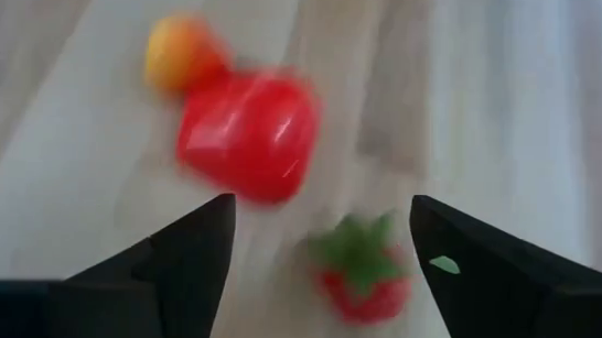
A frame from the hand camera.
<question>A robot computes the horizontal offset from the strawberry seen at (362, 271) to the red fruit seen at (246, 137) in image pixels, with x increasing rightward. Is that offset negative or positive?</question>
<answer>Negative.</answer>
<question>Which way in the image should the red fruit seen at (246, 137) be dragged so it ends up nearer the strawberry seen at (362, 271), right or left?</question>
<answer>Right.</answer>
